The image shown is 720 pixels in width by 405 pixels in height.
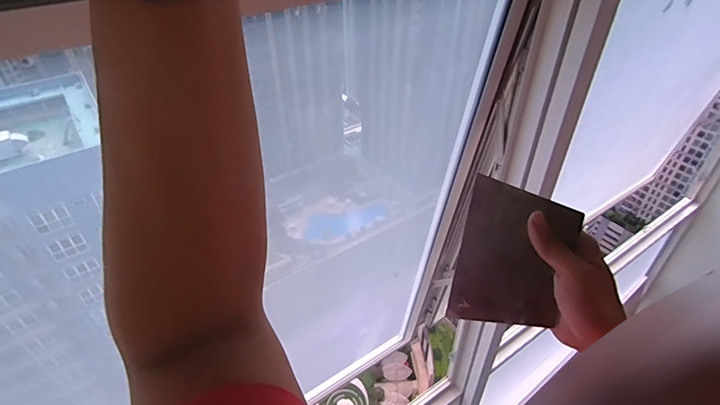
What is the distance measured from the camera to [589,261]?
0.363m

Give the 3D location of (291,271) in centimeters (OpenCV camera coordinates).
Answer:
(-22.7, 22.7, 139.3)

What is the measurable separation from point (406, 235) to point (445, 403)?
51.0 centimetres

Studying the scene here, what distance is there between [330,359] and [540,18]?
3.921 ft

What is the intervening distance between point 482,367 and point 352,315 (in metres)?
0.453

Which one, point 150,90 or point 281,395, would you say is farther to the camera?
point 281,395

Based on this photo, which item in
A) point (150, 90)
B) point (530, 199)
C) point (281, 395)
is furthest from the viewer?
point (530, 199)

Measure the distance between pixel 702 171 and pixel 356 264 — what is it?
61.09 inches

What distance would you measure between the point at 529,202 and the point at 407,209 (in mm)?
1001

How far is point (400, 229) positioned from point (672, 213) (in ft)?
3.909

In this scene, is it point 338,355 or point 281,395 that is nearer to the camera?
point 281,395

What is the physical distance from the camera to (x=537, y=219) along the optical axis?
371 millimetres

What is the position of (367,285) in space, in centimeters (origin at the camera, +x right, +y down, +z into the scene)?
(2.6, 28.9, 146.3)

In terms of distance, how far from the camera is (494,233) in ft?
1.309

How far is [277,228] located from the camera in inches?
53.88

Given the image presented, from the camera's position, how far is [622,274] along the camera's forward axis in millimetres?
2136

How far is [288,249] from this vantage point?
1.354 m

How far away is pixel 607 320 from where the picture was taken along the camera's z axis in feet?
1.134

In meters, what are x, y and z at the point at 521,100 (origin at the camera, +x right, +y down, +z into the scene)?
(0.266, -0.167, 0.692)

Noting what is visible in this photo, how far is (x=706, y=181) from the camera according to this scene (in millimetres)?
1814

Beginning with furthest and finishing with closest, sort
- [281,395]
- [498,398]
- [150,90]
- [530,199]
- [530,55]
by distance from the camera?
[498,398] → [530,55] → [530,199] → [281,395] → [150,90]

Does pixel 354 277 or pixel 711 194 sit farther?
pixel 711 194

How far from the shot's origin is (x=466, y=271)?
40.8cm
